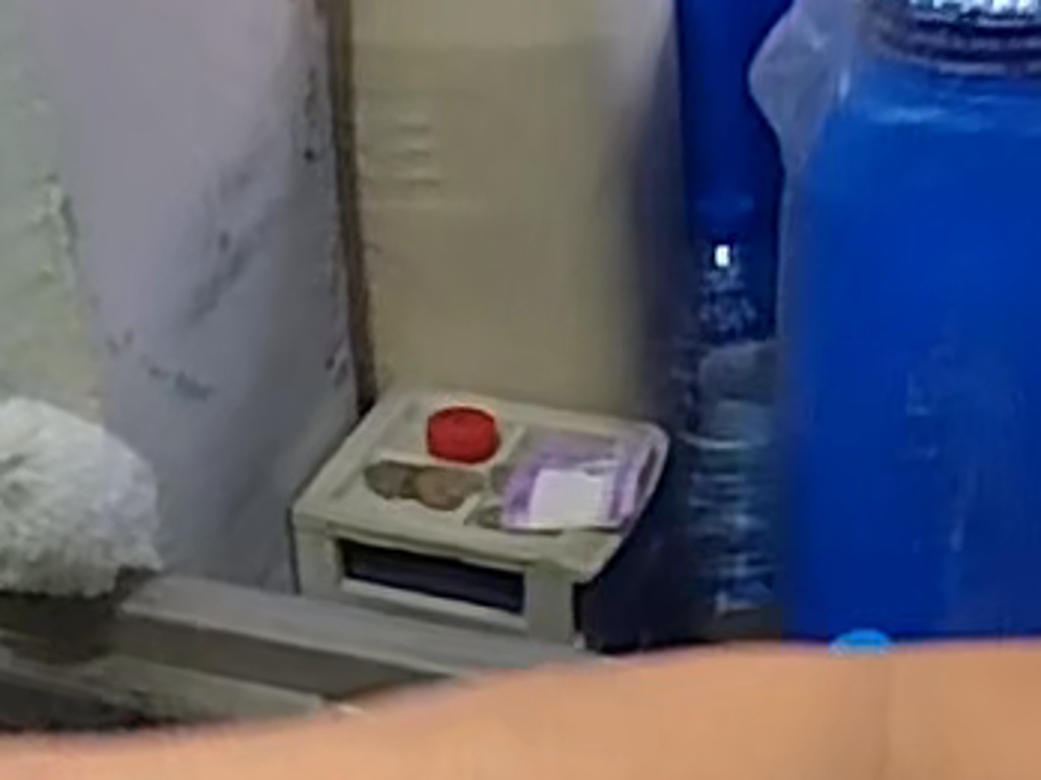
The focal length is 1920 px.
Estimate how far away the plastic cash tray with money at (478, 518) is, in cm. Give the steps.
Endpoints: (307, 482), (628, 544)
Physical size ≈ 17.2 cm
Size in pixels = sqrt((628 - 307)^2 + (544 - 482)^2) = 327 px
Distance = focal length * physical size / size in pixels = 1920 * 17.2 / 327 = 101.0 cm
